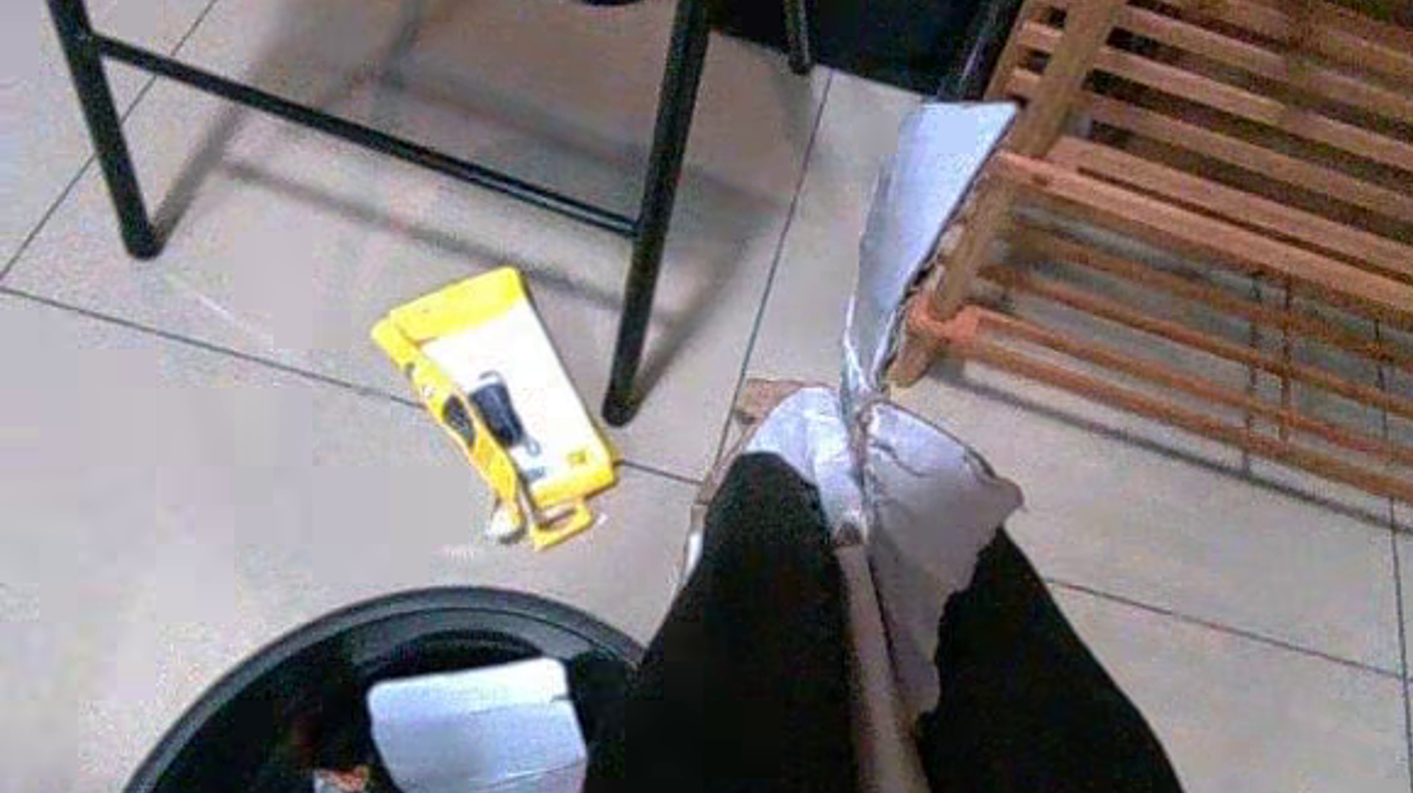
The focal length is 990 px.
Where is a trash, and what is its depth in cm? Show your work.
Position in the image: (474, 352)
Edge pixels: (438, 291), (568, 537)
Size in pixels = sqrt((568 - 438)^2 + (537 - 291)^2) = 278 px
Real size: about 20.5 cm
Depth = focal length * real size / size in pixels = 990 * 20.5 / 278 = 73.0 cm
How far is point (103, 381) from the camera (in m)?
0.69
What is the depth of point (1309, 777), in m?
0.70
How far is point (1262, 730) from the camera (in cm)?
70.7
